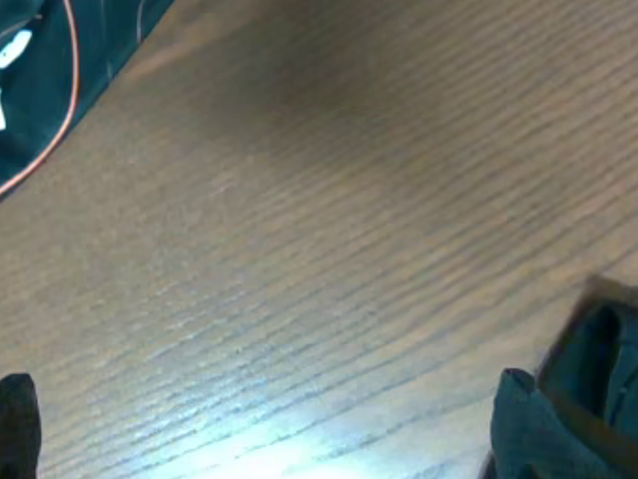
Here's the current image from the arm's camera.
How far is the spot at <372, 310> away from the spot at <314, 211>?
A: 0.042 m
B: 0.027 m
A
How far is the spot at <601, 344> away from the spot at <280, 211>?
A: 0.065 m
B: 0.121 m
B
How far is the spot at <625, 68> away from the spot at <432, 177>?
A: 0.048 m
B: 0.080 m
B
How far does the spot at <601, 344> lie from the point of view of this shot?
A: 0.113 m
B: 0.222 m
B
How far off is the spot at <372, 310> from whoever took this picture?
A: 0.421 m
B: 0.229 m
B
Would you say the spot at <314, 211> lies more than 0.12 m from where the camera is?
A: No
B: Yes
B
